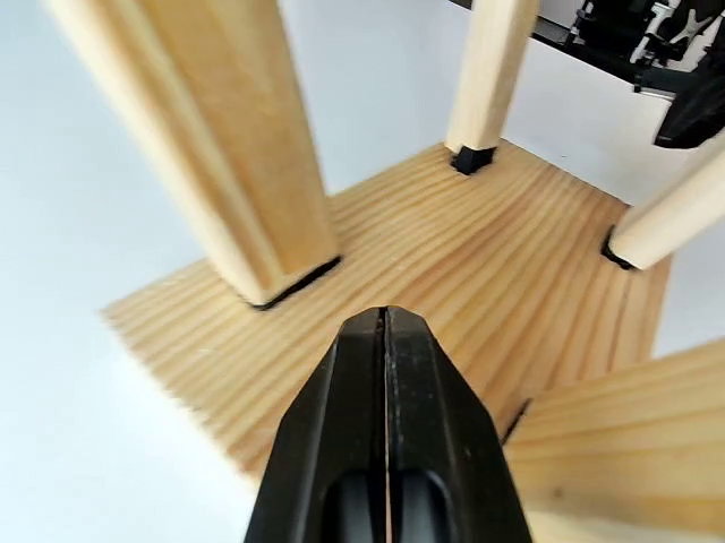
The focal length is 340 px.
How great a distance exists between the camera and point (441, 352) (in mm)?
72

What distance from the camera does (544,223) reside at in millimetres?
208

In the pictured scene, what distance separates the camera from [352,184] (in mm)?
204

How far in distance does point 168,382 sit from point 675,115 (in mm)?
265

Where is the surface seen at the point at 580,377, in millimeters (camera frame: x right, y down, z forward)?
(84, 34, 141)

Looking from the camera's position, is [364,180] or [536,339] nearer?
[536,339]

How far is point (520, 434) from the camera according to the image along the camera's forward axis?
4.61 inches

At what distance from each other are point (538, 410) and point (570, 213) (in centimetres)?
15.2

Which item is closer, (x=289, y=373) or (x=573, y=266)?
(x=289, y=373)

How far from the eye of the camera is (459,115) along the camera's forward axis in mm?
234

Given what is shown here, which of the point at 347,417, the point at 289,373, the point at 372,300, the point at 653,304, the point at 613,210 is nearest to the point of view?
the point at 347,417

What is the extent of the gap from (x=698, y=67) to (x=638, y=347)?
161 mm

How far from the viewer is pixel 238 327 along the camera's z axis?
133mm

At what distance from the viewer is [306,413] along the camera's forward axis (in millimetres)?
62

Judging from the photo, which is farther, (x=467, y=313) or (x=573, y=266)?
(x=573, y=266)

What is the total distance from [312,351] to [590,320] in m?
0.132

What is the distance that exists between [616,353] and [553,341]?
0.099 ft

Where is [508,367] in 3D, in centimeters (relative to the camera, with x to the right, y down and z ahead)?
(5.4, 3.0, 14.0)

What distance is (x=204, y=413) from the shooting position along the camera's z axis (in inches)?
4.48

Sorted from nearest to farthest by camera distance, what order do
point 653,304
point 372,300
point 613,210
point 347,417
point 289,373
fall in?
point 347,417 → point 289,373 → point 372,300 → point 653,304 → point 613,210

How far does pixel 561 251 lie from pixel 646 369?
0.355 feet

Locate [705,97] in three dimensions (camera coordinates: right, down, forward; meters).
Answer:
(0.166, -0.099, 0.169)

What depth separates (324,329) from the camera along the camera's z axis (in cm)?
13.6
